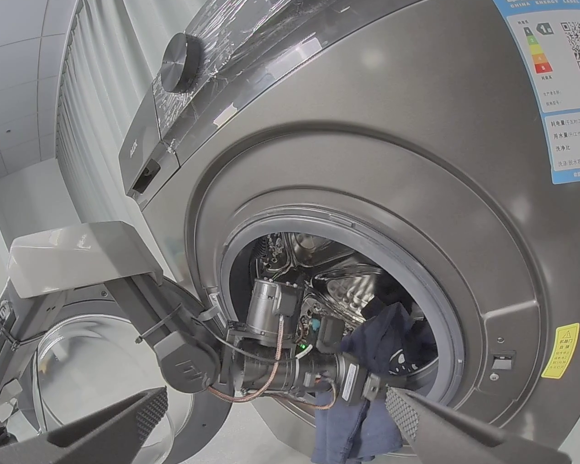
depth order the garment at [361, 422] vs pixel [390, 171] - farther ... The garment at [361, 422]
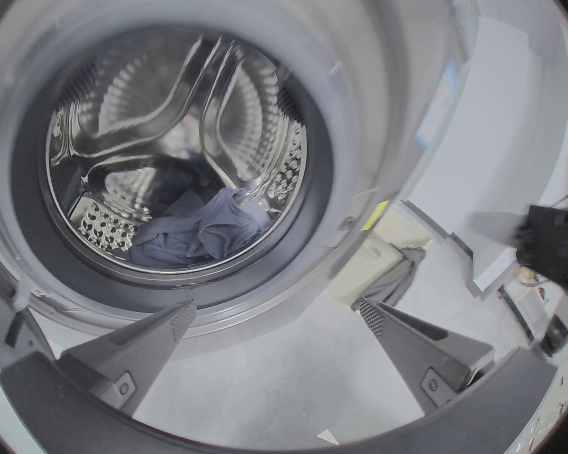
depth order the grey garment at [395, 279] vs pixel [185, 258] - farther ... The grey garment at [395, 279]
